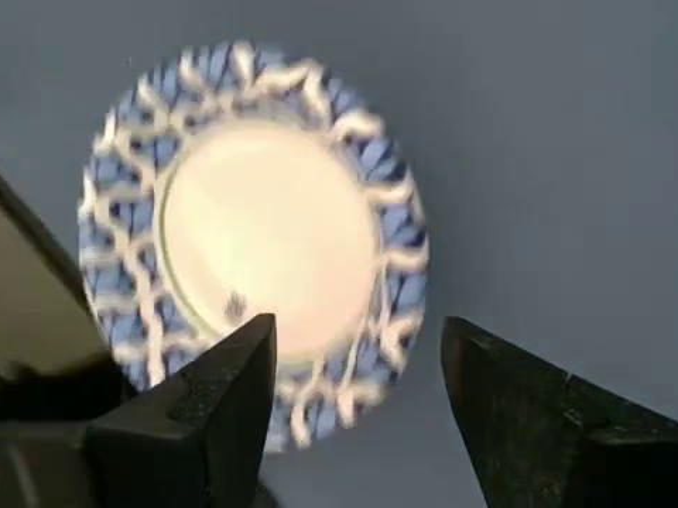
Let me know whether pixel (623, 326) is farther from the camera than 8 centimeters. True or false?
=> True.
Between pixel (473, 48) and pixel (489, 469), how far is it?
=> ~17.8 centimeters.
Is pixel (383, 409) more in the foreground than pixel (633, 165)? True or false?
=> False.
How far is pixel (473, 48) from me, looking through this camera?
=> ~20.2 centimeters.
